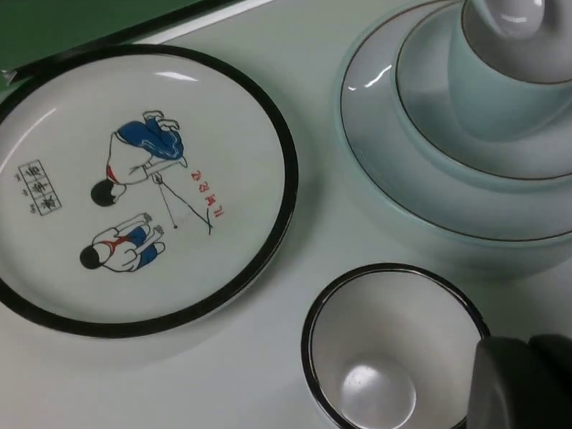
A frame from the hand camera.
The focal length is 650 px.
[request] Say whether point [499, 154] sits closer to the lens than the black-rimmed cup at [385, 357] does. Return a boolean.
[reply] False
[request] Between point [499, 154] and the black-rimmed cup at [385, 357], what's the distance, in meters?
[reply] Roughly 0.147 meters in a straight line.
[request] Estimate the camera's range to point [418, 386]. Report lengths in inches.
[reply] The depth is 12.6 inches.
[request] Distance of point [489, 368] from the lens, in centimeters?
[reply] Point [489, 368] sits about 10.8 centimeters away.
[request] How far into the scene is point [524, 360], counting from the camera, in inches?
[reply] Its depth is about 4.2 inches.
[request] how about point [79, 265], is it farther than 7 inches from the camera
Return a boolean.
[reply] True
